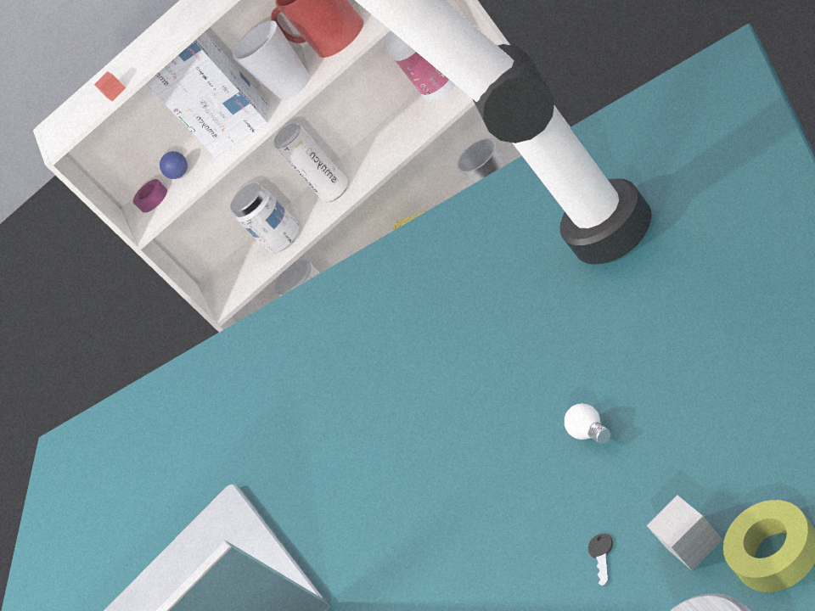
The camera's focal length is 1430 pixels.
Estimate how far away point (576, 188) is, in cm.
127.4
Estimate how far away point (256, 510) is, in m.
1.377
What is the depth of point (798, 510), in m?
0.984
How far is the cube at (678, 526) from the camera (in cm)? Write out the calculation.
Physical size ≈ 4.4 cm
Edge pixels: (662, 510), (707, 554)
Size in the image = √((707 - 662)² + (554 - 510)²) = 63 px
Distance from the camera = focal length × physical size / size in the image = 1430 × 4.4 / 63 = 99.9 cm
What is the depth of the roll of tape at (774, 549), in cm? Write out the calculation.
Physical size ≈ 6.4 cm
Edge pixels: (743, 511), (800, 580)
Size in the image = √((800 - 743)² + (580 - 511)²) = 89 px
Distance from the camera = focal length × physical size / size in the image = 1430 × 6.4 / 89 = 102.8 cm
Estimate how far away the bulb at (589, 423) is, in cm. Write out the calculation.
Physical size ≈ 3.3 cm
Edge pixels: (564, 418), (603, 426)
Size in the image = √((603 - 564)² + (426 - 418)²) = 40 px
Distance from the camera = focal length × physical size / size in the image = 1430 × 3.3 / 40 = 118.0 cm
